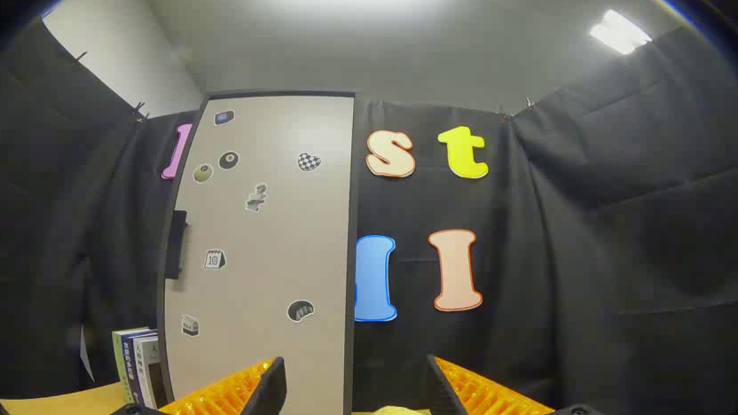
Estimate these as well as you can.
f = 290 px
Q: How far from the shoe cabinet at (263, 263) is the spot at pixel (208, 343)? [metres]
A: 0.212m
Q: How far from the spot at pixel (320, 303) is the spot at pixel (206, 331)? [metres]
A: 0.234m
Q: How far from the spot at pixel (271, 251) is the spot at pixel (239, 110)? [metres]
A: 0.392m
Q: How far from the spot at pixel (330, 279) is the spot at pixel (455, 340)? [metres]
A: 0.675m
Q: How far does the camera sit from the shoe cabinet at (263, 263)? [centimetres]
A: 49.3cm
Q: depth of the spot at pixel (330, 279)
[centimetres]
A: 49.8cm
